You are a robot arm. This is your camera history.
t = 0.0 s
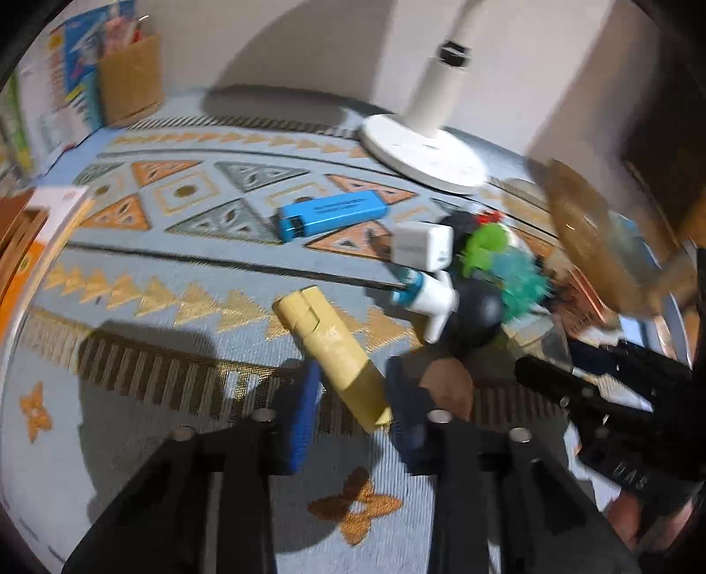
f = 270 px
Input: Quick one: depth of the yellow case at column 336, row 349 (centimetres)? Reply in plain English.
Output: The camera is 12.6 centimetres from the yellow case at column 336, row 349.
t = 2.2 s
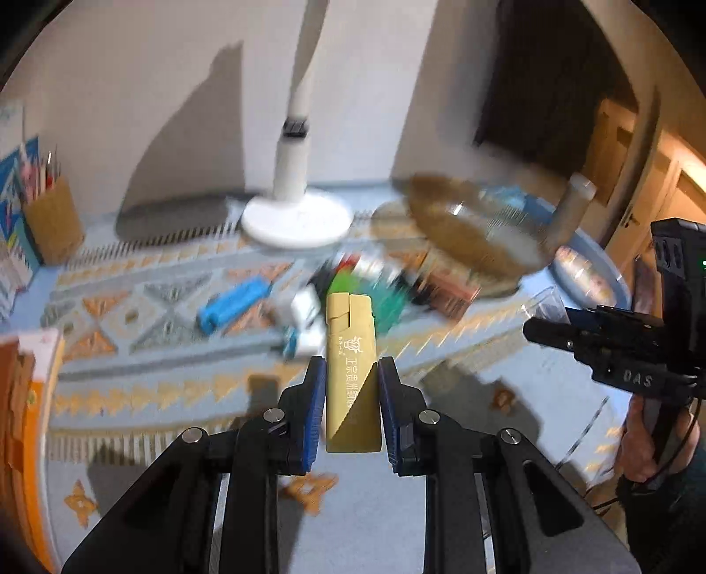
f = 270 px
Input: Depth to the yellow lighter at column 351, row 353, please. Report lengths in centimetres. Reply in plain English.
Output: Estimated at 12.1 centimetres.
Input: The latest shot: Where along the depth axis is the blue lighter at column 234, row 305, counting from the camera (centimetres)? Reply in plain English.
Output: Looks like 24.0 centimetres.
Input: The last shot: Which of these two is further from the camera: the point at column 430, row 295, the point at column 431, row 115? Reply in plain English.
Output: The point at column 431, row 115 is the farther one.
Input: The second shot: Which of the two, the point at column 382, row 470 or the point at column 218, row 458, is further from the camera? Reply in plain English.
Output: It's the point at column 382, row 470.
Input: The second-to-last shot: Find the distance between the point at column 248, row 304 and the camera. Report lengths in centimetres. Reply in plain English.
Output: The point at column 248, row 304 sits about 13.9 centimetres away.
